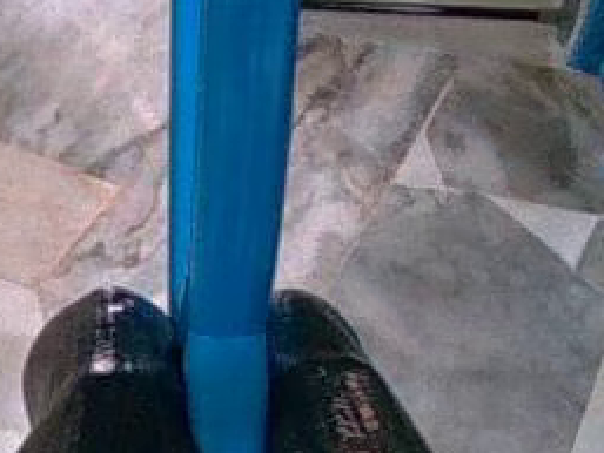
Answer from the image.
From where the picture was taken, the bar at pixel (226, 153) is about 7.1 cm away.
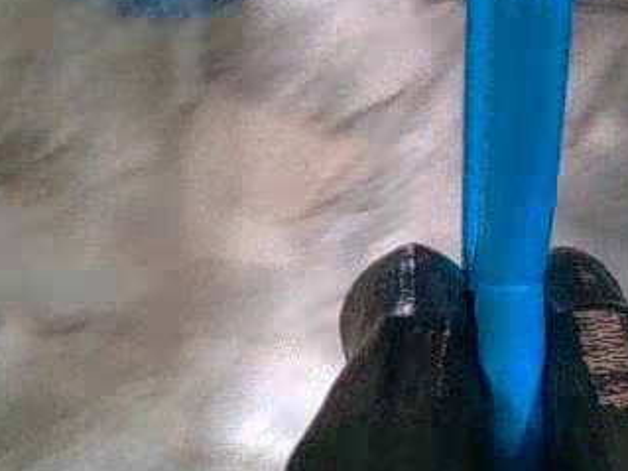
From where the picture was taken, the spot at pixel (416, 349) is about 6.9 cm away.
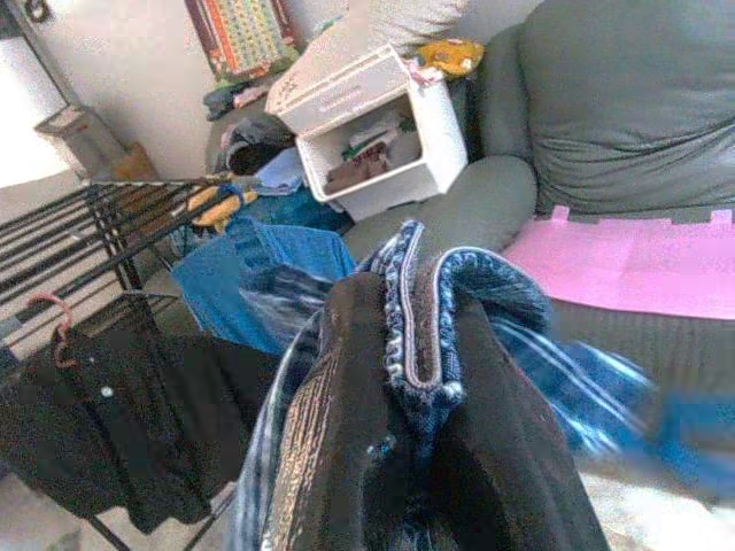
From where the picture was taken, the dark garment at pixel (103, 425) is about 67.7 cm away.
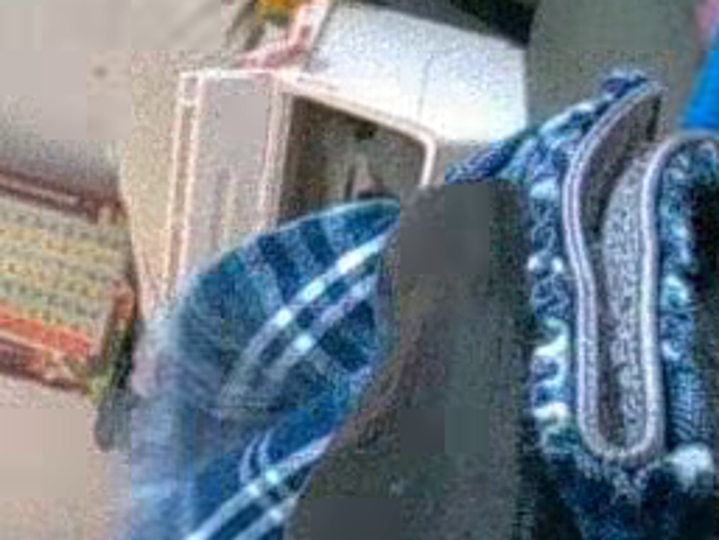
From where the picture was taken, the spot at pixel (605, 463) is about 6.1 cm away.
